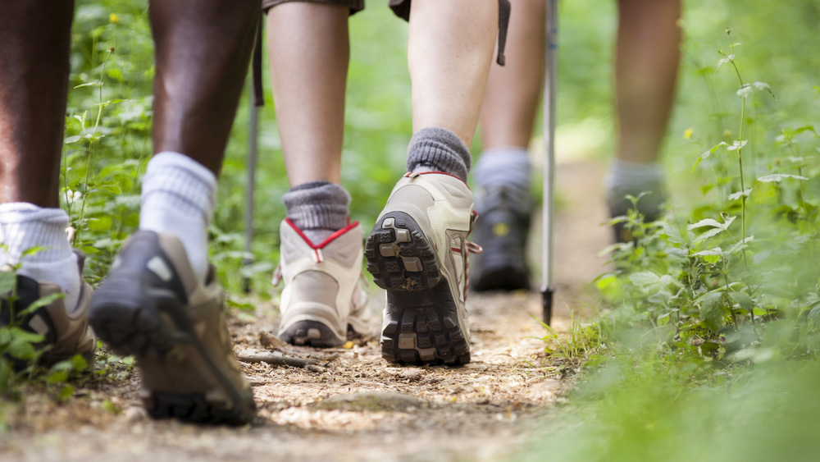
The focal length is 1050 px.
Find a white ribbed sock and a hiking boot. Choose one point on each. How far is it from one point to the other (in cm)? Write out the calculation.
White ribbed sock: pixel (180, 204), depth ≈ 109.6 cm
Hiking boot: pixel (424, 268), depth ≈ 135.5 cm
Gap in the image plane ≈ 26.8 cm
Depth gap = 135.5 − 109.6 = 25.9 cm
Distance = √(gap in the image plane² + depth gap²) = √(26.8² + 25.9²) = 37.3 cm
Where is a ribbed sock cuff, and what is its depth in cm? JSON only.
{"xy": [180, 185], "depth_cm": 109.7}
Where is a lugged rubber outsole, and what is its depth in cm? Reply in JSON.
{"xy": [165, 353], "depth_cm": 105.6}
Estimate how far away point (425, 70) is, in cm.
146.7
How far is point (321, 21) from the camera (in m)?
1.674
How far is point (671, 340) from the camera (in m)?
1.412
